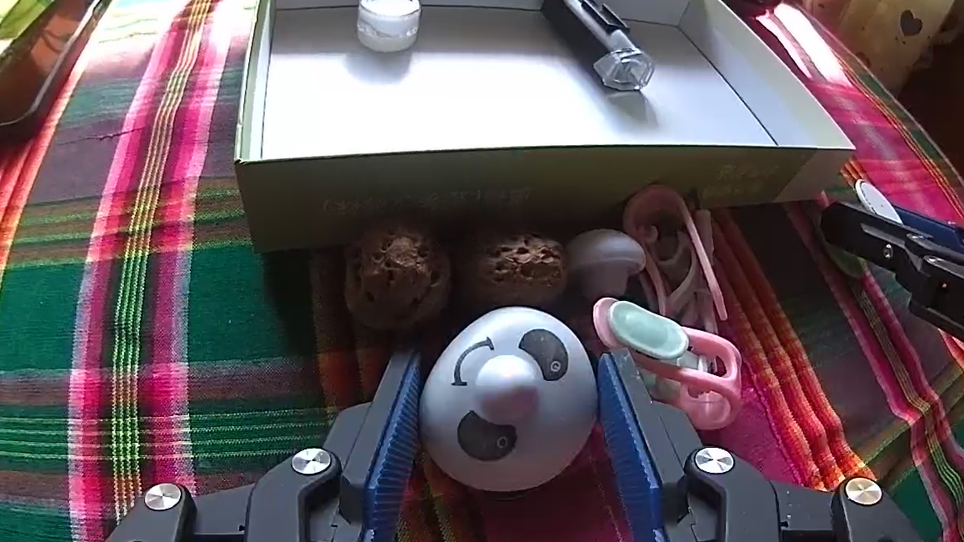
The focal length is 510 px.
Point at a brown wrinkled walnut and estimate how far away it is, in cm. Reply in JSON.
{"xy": [397, 268], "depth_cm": 11.6}
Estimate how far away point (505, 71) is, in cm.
21.7
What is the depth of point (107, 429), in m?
0.095
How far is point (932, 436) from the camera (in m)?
0.150
